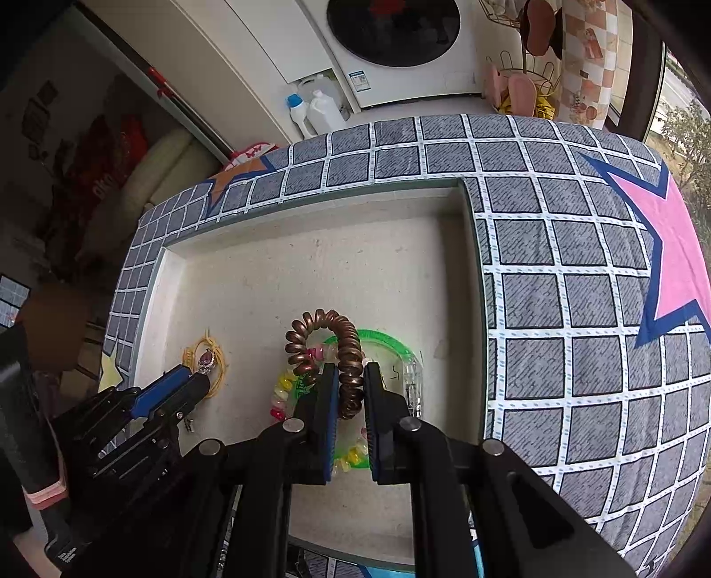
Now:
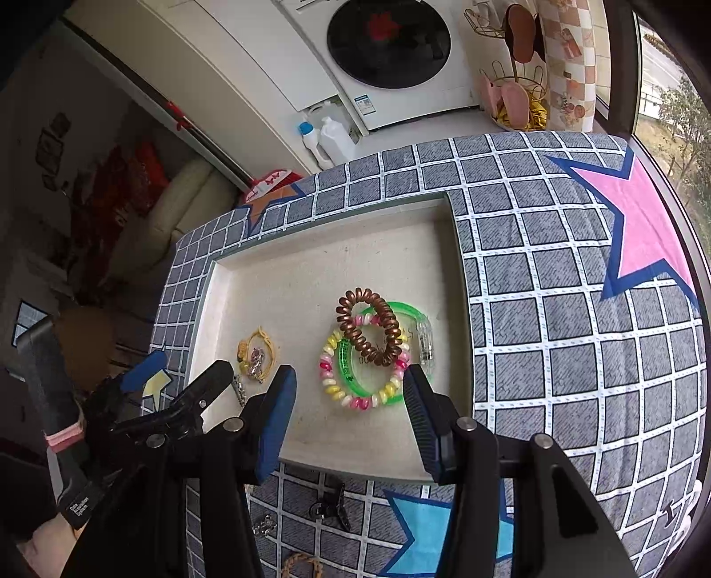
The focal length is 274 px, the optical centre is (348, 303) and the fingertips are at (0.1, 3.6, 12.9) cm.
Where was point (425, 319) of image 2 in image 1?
[414, 359]
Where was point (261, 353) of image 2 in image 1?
[209, 365]
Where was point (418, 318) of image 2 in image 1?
[404, 356]
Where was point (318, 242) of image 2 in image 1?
[285, 230]
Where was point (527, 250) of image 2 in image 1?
[558, 271]
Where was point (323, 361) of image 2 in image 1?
[274, 407]
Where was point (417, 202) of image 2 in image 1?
[418, 189]
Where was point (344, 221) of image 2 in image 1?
[319, 205]
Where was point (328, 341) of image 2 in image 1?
[280, 381]
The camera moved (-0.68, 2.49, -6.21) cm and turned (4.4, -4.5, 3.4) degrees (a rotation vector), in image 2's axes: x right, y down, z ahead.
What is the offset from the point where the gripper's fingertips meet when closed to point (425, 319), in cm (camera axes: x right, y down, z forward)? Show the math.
Same point in image 1: (414, 359)
Lens distortion: small
Without the rotation = (414, 359) rotated by (-4.4, 4.5, -3.4) degrees = (443, 378)
Parallax in y = 378 - 319 = 59 px
Pixels from centre = 378 - 303 = 75 px
Depth = (focal length * move down - pixels from centre * move ahead) / parallax = (274 * 2.49 - 75 * (-6.21)) / 59 = (682.26 - (-465.75)) / 59 = 1148.01 / 59 = 19.5 cm
Right of the camera: about 5.7 cm
Down from the camera: about 1.2 cm
From the fingertips = (right, down, depth) - fingertips = (5.7, 1.2, 19.5) - (0.1, 3.6, 12.9) = (5.6, -2.4, 6.6) cm
Would the fingertips close on that exact spot? no
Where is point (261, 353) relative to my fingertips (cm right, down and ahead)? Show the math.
Same point in image 1: (209, 365)
Lens distortion: too large to triangulate
Estimated depth: about 26.0 cm
Right of the camera: about -8.6 cm
Down from the camera: about 5.0 cm
From the fingertips = (right, down, depth) - fingertips = (-8.6, 5.0, 26.0) - (0.1, 3.6, 12.9) = (-8.7, 1.4, 13.1) cm
Would the fingertips close on that exact spot? no
